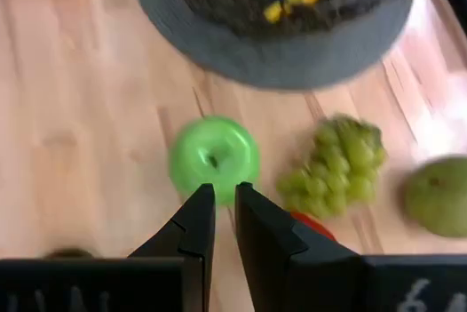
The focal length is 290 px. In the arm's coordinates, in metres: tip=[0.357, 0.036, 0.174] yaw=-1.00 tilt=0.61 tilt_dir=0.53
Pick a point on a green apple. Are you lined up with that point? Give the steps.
Green apple: at (214, 153)
Going straight down, the gripper lands at: (209, 214)
Offset right in the image ≈ 0.001 m
Offset up in the image ≈ 0.046 m
Image right, in the arm's axes = (cos(yaw), sin(yaw)) = (cos(-1.00), sin(-1.00)) = (0.540, -0.841)
Image up, in the arm's axes = (-sin(yaw), cos(yaw)) = (0.841, 0.540)
Move = offset right · image right + offset up · image up = 0.001 · (0.540, -0.841) + 0.046 · (0.841, 0.540) = (0.039, 0.024) m
New position = tip + move = (0.357, 0.036) + (0.039, 0.024) = (0.396, 0.060) m
Distance to move = √(0.039² + 0.024²) = 0.046 m
Lined up (within 0.02 m)? 0.046 ≥ 0.02, so no
